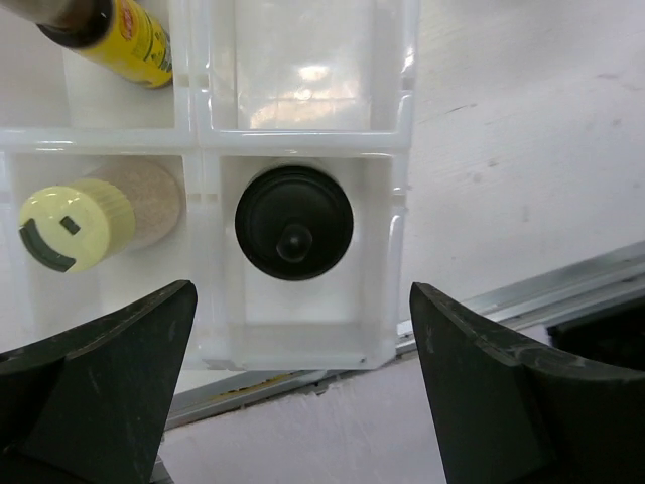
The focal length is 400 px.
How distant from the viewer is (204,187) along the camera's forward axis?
0.759 feet

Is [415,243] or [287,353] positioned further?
[415,243]

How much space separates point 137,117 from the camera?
288 mm

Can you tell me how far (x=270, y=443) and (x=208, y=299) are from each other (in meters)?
0.199

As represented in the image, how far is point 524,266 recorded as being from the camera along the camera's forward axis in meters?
0.335

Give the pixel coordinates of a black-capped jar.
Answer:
[293,221]

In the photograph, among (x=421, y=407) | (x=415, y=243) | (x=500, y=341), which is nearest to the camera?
(x=500, y=341)

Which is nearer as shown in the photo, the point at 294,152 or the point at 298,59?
the point at 294,152

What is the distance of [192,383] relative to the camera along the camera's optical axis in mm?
357

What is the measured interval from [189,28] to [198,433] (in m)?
0.336

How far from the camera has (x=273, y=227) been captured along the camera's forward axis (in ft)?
0.668

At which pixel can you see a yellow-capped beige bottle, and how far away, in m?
(75, 217), 0.203 m

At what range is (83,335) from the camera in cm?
9.2

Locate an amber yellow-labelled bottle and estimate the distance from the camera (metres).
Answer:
(112,25), 0.182 metres

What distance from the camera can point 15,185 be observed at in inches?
9.04

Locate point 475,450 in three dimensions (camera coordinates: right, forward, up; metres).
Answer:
(0.036, 0.089, -0.046)

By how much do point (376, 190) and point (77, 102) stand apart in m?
0.224

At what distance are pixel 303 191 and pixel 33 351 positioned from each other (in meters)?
0.138

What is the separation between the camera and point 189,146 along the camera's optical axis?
0.220 metres

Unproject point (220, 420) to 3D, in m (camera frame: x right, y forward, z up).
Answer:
(-0.088, 0.366, -0.163)
